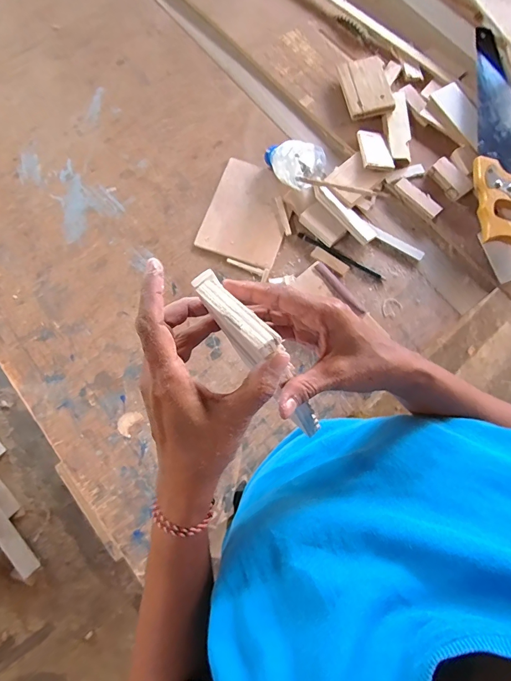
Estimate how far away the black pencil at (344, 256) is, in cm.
58.6
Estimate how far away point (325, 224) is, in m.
0.585
